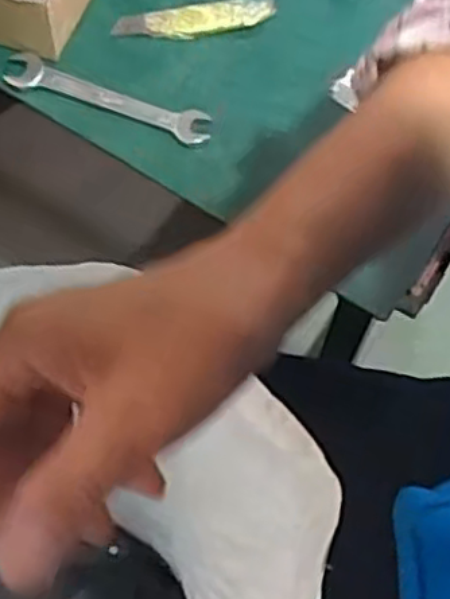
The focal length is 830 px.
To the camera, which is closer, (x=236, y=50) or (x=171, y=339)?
(x=171, y=339)

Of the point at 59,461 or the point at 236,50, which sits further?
the point at 236,50

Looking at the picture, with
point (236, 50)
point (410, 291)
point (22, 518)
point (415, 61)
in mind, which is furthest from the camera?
point (236, 50)

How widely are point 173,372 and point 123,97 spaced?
1.026 feet

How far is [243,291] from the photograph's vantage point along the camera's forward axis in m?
0.254

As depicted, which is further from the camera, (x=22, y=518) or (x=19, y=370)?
(x=19, y=370)

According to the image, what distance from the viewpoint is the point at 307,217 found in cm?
27.0

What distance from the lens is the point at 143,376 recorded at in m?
0.242

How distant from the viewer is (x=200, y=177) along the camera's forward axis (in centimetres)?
50.0

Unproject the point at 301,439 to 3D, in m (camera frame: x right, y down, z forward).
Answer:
(0.036, 0.067, 0.404)

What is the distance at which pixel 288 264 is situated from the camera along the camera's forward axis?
26.1 centimetres

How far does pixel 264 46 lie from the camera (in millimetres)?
541

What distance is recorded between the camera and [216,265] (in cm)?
25.8

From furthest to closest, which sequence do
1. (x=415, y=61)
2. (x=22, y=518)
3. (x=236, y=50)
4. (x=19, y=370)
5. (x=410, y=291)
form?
(x=236, y=50), (x=410, y=291), (x=415, y=61), (x=19, y=370), (x=22, y=518)

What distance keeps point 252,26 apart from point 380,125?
28.4 cm

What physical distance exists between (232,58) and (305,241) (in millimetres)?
305

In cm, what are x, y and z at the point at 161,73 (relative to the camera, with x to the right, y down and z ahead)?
(-4.2, -14.7, 52.9)

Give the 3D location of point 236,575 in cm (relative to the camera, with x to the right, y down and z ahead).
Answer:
(0.7, 18.2, 55.7)

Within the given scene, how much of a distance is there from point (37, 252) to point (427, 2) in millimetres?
1024

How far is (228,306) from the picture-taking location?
252 millimetres

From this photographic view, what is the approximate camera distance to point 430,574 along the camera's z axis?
420mm

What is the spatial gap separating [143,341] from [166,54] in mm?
341
